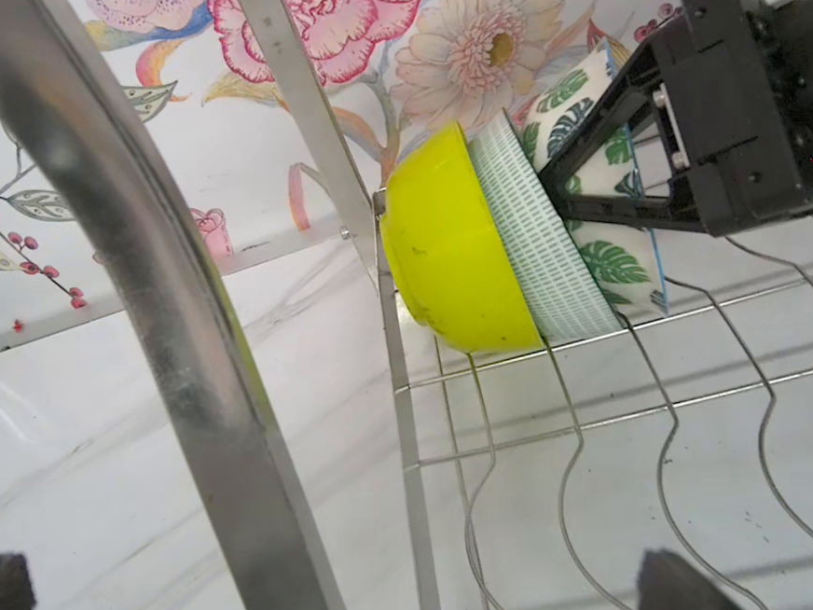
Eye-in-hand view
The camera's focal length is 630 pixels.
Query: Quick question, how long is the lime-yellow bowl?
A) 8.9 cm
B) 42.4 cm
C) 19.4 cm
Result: A
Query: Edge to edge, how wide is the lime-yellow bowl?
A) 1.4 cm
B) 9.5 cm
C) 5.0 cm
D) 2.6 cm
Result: C
